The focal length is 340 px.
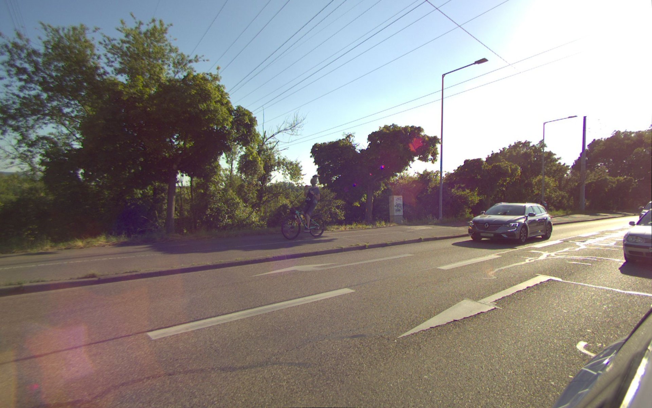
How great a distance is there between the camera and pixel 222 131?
32.6 feet

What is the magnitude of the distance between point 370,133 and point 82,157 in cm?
1126

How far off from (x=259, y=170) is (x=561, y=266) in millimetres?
12196

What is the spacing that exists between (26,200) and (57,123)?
2.91m

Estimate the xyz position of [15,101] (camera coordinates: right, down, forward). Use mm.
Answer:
(-9649, -3003, 10626)

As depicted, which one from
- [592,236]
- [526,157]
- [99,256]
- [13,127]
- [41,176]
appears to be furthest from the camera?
[526,157]

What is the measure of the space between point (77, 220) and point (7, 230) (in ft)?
6.16

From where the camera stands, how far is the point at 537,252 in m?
9.74

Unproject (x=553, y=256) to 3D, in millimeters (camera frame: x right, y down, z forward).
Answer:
(6234, 1470, 9077)

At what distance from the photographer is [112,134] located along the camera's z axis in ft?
28.8

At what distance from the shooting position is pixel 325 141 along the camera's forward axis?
1552cm

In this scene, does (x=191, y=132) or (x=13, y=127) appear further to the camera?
(x=13, y=127)

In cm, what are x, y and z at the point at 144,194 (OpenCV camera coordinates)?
(-694, -19, 1317)

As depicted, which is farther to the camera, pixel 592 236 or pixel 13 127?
pixel 592 236

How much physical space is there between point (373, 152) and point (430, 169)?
10.8 meters

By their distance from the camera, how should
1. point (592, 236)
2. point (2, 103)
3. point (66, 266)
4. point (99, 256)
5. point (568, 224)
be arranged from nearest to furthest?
point (66, 266), point (99, 256), point (2, 103), point (592, 236), point (568, 224)

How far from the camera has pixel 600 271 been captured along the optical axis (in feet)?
23.5

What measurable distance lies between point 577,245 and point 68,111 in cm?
1771

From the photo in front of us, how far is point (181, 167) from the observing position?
1072 cm

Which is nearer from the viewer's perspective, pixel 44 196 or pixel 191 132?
pixel 191 132

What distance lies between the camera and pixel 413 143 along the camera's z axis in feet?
50.7

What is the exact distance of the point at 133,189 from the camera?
37.2 ft

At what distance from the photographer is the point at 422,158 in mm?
17275
